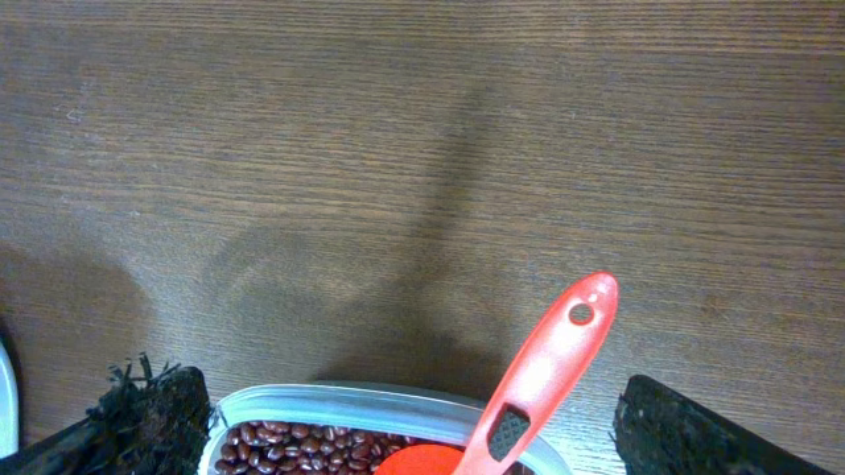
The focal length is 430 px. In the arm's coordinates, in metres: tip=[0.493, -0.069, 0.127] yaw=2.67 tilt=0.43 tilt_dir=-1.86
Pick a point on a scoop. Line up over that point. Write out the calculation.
Scoop: at (556, 355)
Where the gripper would land: (440, 302)
Error right in the picture ≈ 0.039 m
Error up in the picture ≈ -0.001 m
Picture right, in the arm's axes = (cos(yaw), sin(yaw)) = (cos(2.67), sin(2.67)) = (-0.891, 0.454)
Picture up, in the arm's axes = (-sin(yaw), cos(yaw)) = (-0.454, -0.891)
Move = error right · picture right + error up · picture up = 0.039 · (-0.891, 0.454) + (-0.001) · (-0.454, -0.891) = (-0.034, 0.019) m
Target = tip + move = (0.493, -0.069) + (-0.034, 0.019) = (0.459, -0.050) m
Distance to move = √((-0.034)² + 0.019²) = 0.039 m
Lined up before the move (within 0.02 m)? 0.039 ≥ 0.02, so no
